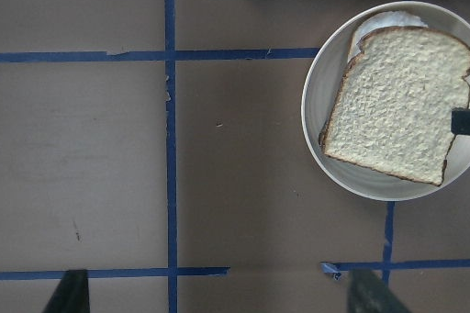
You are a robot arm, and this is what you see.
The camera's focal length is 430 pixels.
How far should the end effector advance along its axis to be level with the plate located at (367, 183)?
29.0 cm or so.
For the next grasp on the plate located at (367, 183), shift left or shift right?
It's right for the plate located at (367, 183).
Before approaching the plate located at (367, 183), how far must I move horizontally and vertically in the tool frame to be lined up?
Move 18.2 cm right and 3.4 cm down.
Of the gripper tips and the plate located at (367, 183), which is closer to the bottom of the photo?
The gripper tips are nearer the bottom of the photo than the plate located at (367, 183).
